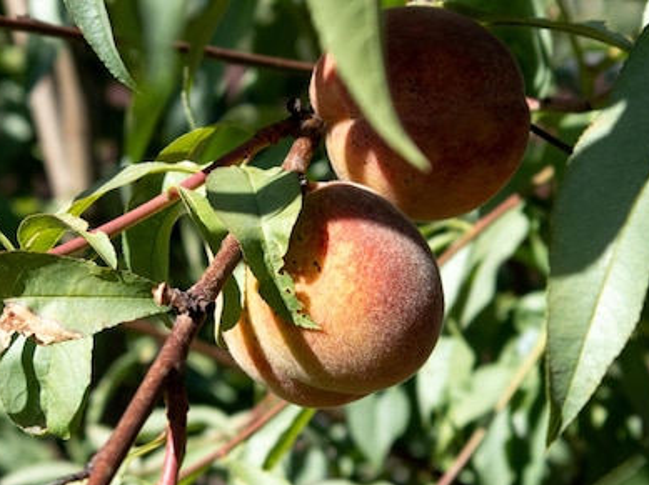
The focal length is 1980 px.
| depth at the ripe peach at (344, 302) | 0.57 meters. |
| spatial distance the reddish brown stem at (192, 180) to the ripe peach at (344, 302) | 0.06 meters. |
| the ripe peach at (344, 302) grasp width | 0.06 meters. |
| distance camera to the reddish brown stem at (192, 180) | 0.58 meters. |
